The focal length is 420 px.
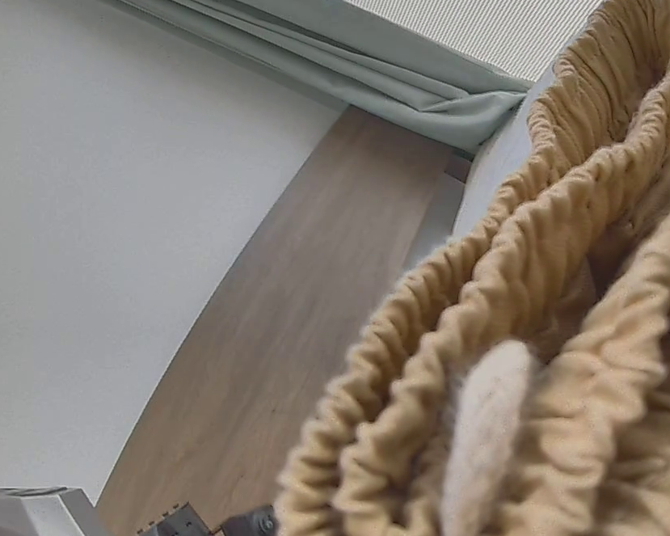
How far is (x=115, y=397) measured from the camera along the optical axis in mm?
928

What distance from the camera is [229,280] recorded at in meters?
1.071

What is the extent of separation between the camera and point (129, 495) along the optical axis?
83.0 cm

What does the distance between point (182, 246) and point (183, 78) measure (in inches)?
26.15

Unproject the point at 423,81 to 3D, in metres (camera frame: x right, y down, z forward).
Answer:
(0.246, -0.558, 1.161)

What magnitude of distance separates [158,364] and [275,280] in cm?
34.0

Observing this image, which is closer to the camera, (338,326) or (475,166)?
(338,326)

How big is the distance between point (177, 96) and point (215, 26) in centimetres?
26.6

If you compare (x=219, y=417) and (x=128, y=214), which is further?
(x=128, y=214)

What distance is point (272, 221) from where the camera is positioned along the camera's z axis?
1.160m

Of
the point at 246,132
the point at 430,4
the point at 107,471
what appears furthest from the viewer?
the point at 246,132

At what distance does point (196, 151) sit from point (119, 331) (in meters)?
0.572

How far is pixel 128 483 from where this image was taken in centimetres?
84.1

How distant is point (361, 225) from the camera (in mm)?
1183

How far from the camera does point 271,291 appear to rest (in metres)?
1.068

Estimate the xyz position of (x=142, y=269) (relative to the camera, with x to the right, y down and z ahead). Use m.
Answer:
(-0.494, 0.009, 1.078)

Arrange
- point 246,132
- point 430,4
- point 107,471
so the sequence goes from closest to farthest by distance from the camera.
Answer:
point 107,471, point 430,4, point 246,132

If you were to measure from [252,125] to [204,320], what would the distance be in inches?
26.17

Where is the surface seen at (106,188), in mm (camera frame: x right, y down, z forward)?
(-662, -209, 1170)

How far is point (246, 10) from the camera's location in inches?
48.23

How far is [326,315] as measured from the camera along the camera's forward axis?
41.51 inches

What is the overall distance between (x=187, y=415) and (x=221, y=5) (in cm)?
119.8
